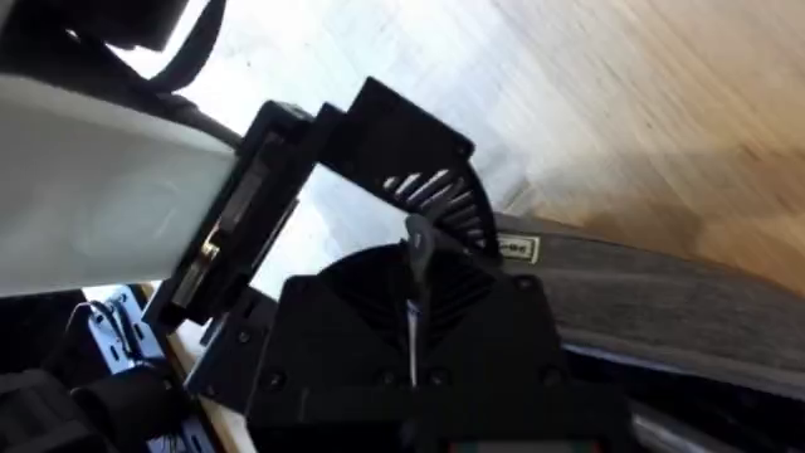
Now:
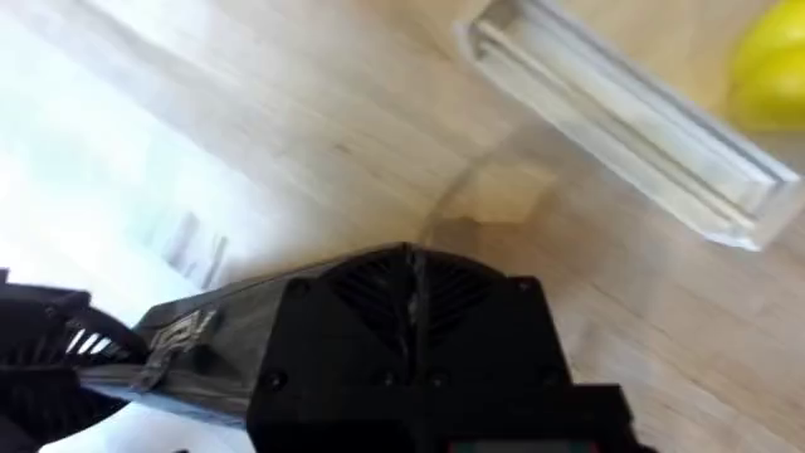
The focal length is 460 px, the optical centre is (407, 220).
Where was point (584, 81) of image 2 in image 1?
out of view
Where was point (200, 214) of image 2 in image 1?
[513, 161]
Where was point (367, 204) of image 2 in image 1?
[749, 237]
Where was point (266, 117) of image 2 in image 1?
[656, 82]
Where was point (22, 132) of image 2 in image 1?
out of view
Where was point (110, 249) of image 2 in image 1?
hidden
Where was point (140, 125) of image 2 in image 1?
[482, 32]
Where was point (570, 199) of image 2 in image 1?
out of view
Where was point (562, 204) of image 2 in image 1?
out of view
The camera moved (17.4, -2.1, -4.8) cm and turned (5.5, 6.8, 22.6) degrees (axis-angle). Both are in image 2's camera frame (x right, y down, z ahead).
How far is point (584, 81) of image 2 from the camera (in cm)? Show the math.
In image 1: out of view, so can't triangulate
Depth ~ 26.7 cm
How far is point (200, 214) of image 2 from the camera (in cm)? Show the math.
In image 1: (513, 161)
Lens distortion: small
With the camera's turn undone = (513, 161) rotated by (-5.5, -6.8, -22.6) degrees = (436, 180)
Shift in x = 436 - 200 = 236 px
Pixels from centre = 436 - 407 = 29 px
Depth = (focal length * move right - pixels from centre * move ahead) / shift = (460 * 17.4 - 29 * (-4.8)) / 236 = (8004 - (-139.2)) / 236 = 8143.2 / 236 = 34.5 cm
